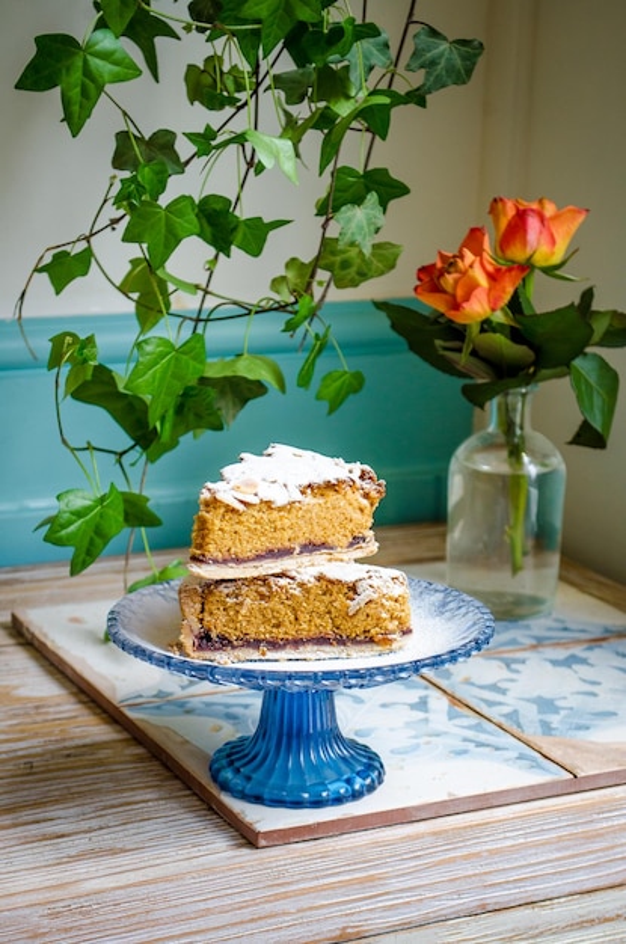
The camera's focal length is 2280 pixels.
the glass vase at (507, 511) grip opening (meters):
0.08
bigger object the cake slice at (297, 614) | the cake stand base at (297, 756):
cake slice
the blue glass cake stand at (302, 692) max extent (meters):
0.19
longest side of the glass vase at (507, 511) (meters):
0.15
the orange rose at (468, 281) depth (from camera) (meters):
1.43
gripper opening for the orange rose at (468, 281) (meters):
0.07
